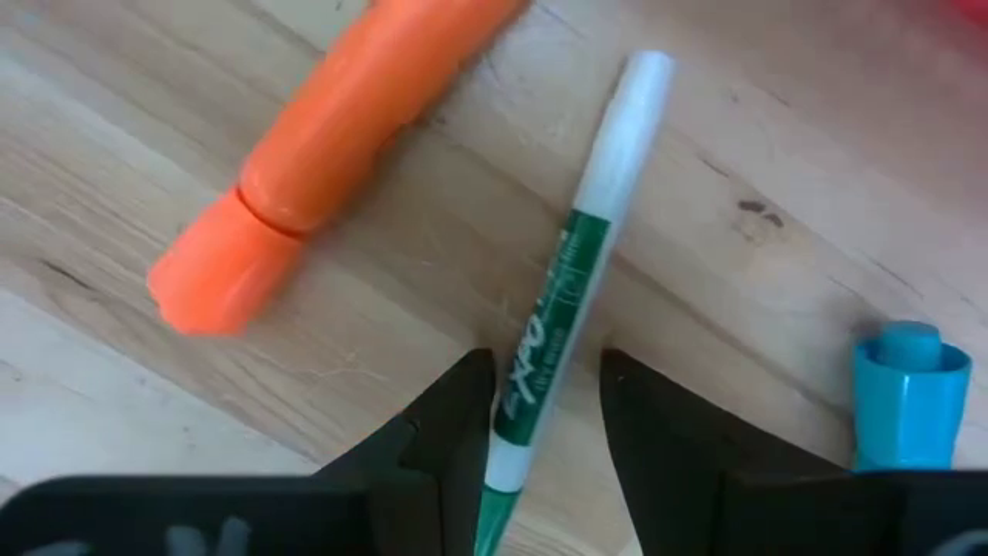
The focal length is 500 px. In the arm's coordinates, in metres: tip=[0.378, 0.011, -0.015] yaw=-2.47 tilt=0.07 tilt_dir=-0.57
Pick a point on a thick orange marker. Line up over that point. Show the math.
Thick orange marker: pixel (323, 155)
Going straight down, the gripper lands at: (545, 365)
Error right in the image: about -0.039 m
Error up in the image: about 0.045 m
Image right, in the arm's axes = (cos(yaw), sin(yaw)) = (cos(-2.47), sin(-2.47)) = (-0.783, -0.622)
Image up, in the arm's axes = (-sin(yaw), cos(yaw)) = (0.622, -0.783)
Move = error right * image right + error up * image up = -0.039 * (-0.783, -0.622) + 0.045 * (0.622, -0.783) = (0.059, -0.011) m
Target = tip + move = (0.378, 0.011) + (0.059, -0.011) = (0.437, 0.000) m
Length of the move = sqrt(0.059^2 + (-0.011)^2) = 0.060 m
Lined up to begin with (within 0.02 m)? 0.060 >= 0.02, so no
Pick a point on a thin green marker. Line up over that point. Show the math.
Thin green marker: pixel (564, 294)
Going straight down, the gripper lands at: (545, 365)
Error right in the image: about 0.002 m
Error up in the image: about 0.019 m
Image right, in the arm's axes = (cos(yaw), sin(yaw)) = (cos(-2.47), sin(-2.47)) = (-0.783, -0.622)
Image up, in the arm's axes = (-sin(yaw), cos(yaw)) = (0.622, -0.783)
Move = error right * image right + error up * image up = 0.002 * (-0.783, -0.622) + 0.019 * (0.622, -0.783) = (0.010, -0.016) m
Target = tip + move = (0.378, 0.011) + (0.010, -0.016) = (0.388, -0.005) m
Length of the move = sqrt(0.010^2 + (-0.016)^2) = 0.019 m
Lined up to begin with (within 0.02 m)? 0.019 < 0.02, so yes
